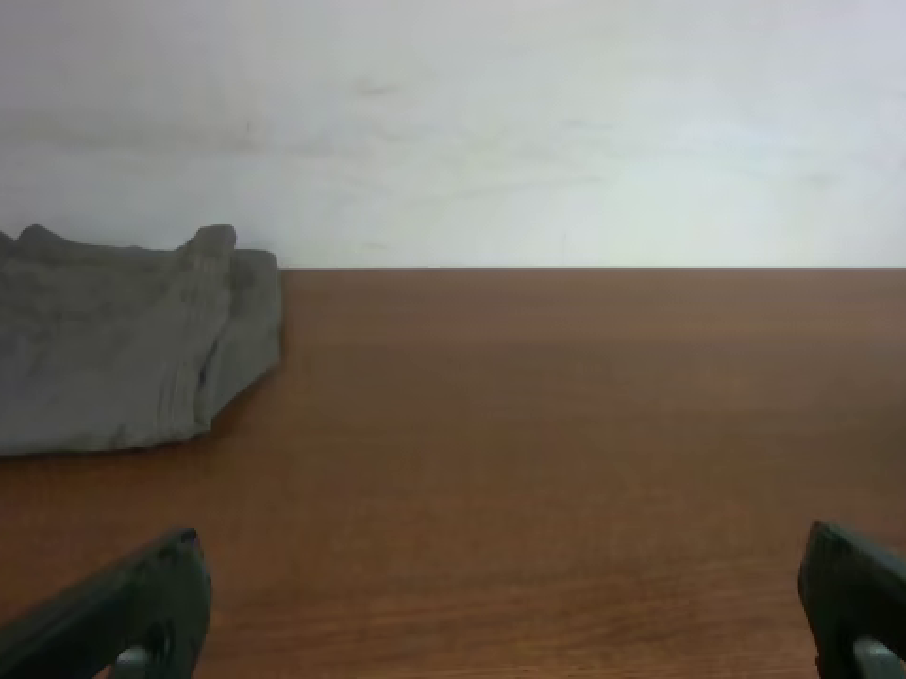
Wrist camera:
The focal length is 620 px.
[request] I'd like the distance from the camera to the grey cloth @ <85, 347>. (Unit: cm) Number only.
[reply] 41.6
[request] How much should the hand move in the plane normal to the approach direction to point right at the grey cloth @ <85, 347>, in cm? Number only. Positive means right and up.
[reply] [-29.0, -11.5]
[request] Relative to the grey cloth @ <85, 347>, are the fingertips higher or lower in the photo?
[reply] lower
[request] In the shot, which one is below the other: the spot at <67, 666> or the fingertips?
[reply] the spot at <67, 666>
